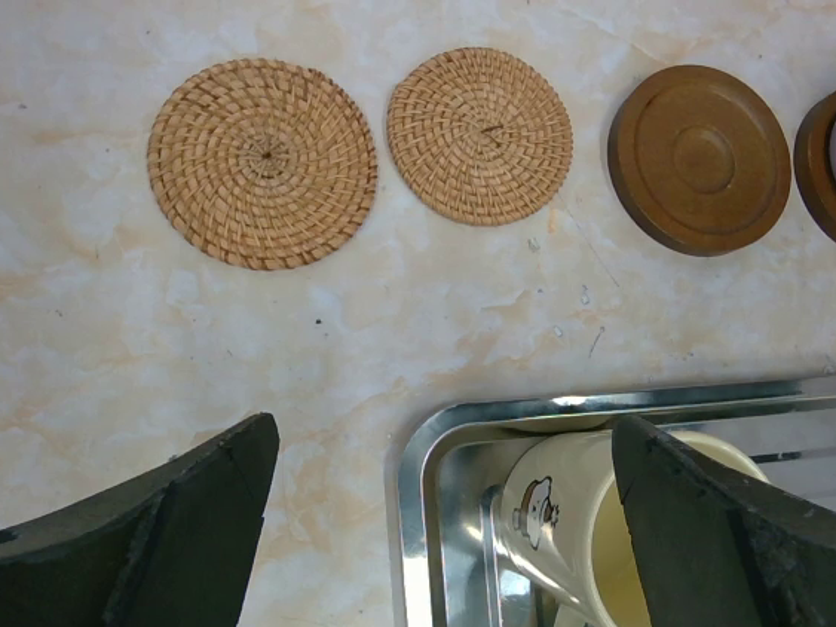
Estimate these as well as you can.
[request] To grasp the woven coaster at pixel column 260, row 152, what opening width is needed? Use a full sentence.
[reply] For the woven coaster at pixel column 260, row 152, the width is 10.6 cm.
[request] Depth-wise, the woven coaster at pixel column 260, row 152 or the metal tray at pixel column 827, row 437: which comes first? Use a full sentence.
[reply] Of the two, the woven coaster at pixel column 260, row 152 and the metal tray at pixel column 827, row 437, the one nearest the camera is the woven coaster.
